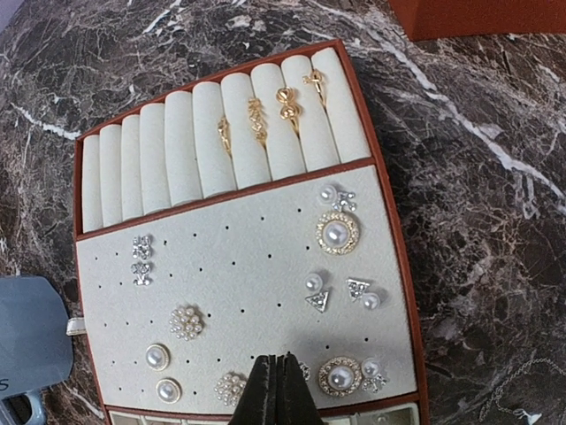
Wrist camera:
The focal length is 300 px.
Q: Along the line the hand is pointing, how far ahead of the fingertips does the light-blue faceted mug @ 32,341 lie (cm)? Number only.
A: 2.0
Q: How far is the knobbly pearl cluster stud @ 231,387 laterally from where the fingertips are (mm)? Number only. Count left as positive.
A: 17
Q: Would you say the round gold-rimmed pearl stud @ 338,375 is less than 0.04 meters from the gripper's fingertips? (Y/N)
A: Y
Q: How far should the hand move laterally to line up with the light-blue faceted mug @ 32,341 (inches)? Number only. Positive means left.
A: 5.6
